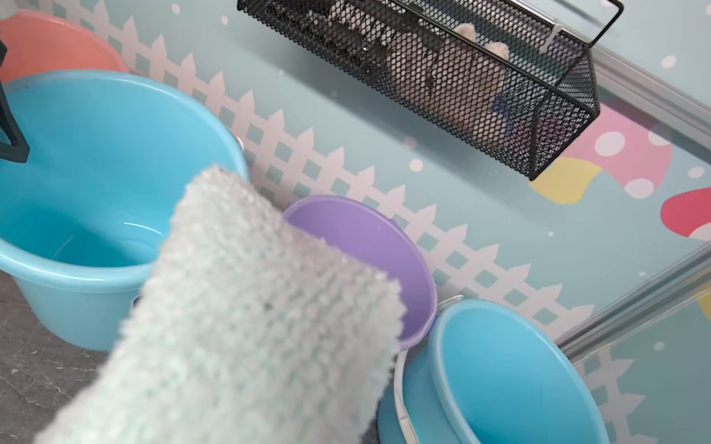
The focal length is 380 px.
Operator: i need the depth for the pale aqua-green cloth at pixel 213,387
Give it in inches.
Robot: 2.0 inches.
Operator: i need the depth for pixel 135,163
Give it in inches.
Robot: 14.8 inches.
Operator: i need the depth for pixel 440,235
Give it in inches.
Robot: 28.2 inches.
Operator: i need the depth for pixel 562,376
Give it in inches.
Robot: 20.1 inches.
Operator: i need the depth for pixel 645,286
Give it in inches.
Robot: 25.9 inches.
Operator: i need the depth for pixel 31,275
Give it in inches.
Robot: 8.3 inches.
